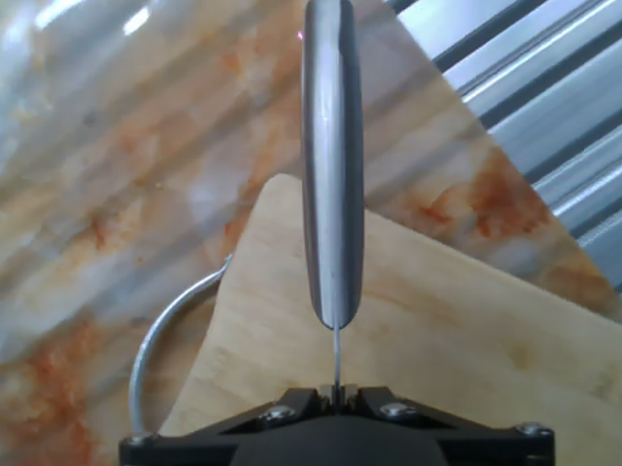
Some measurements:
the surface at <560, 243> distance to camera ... 0.33 metres.
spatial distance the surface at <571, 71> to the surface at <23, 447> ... 0.37 metres.
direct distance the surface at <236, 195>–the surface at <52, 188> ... 0.10 metres.
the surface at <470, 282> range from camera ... 0.31 metres.
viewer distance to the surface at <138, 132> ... 0.34 metres.
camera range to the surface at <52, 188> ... 0.35 metres.
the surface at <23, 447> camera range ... 0.36 metres.
